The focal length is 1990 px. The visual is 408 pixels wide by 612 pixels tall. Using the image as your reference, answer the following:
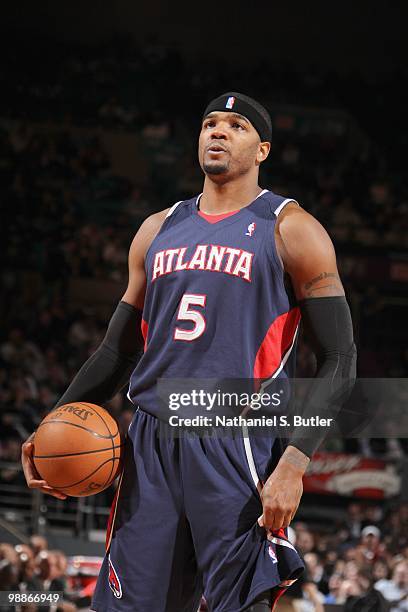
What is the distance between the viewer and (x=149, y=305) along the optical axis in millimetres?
6266

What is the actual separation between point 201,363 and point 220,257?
34 centimetres

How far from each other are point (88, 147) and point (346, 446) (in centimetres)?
878

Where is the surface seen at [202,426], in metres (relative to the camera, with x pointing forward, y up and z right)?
(5.90, -0.36, 0.00)

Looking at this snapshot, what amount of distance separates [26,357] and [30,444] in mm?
16501

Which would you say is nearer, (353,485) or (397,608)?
(397,608)

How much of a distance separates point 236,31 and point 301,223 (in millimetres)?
28852

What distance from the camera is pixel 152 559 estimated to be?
5.76 meters

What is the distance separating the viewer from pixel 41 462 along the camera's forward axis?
5.98 metres

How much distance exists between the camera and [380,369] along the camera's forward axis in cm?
2612

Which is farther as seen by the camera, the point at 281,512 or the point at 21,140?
the point at 21,140

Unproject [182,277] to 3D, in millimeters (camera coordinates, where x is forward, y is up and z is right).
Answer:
(6039, 87, -65)

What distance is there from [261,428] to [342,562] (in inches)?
407

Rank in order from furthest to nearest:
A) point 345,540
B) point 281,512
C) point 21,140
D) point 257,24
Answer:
point 257,24, point 21,140, point 345,540, point 281,512

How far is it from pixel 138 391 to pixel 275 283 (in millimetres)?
548

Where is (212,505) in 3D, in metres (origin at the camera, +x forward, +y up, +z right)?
(5.66, -0.57, 0.02)

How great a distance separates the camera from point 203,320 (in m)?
5.95

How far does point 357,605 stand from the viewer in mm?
12758

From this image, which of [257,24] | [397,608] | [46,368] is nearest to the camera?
[397,608]

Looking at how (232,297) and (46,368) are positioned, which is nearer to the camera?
(232,297)

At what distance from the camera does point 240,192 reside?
6379mm

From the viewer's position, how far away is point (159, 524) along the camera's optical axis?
5781 mm

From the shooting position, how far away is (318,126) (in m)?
33.0
